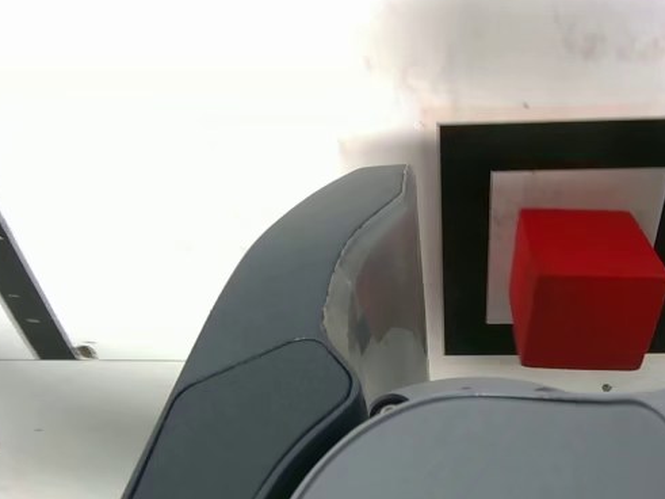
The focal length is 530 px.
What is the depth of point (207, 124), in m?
0.18
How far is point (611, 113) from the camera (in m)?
0.17
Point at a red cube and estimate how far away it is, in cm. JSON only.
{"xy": [585, 285], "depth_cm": 16.0}
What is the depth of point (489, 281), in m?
0.21
